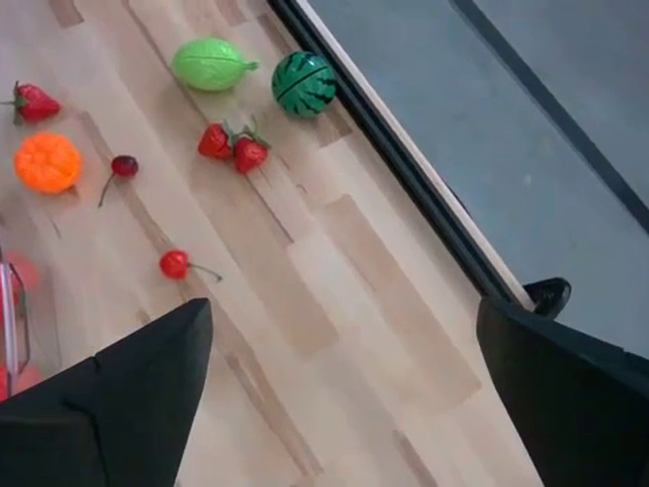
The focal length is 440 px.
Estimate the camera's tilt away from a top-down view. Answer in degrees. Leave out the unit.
19
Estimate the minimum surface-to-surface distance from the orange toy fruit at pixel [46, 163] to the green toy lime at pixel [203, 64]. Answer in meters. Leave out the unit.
0.12
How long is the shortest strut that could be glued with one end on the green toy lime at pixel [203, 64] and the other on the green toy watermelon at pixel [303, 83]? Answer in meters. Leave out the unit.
0.02
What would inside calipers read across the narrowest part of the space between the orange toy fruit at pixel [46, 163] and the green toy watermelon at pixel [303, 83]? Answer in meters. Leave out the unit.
0.18
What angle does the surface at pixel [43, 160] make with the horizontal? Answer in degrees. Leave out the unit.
7
